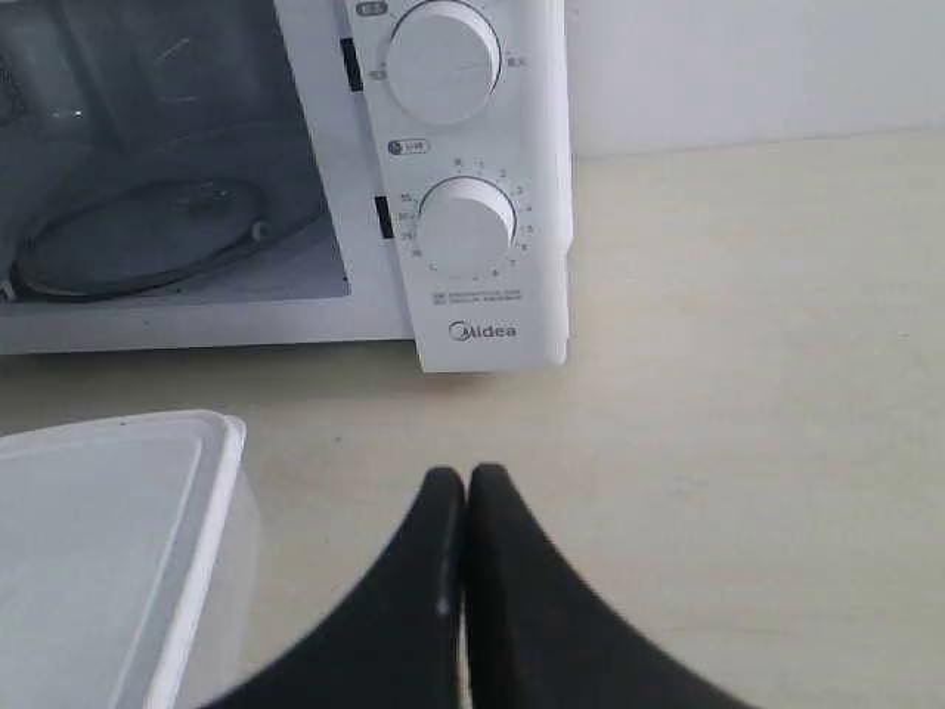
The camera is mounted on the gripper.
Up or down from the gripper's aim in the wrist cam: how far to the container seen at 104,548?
123 millimeters down in the wrist view.
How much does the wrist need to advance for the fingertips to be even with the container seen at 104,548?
155 millimeters ahead.
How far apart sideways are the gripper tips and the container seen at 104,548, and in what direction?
Maybe 150 millimeters to the left.
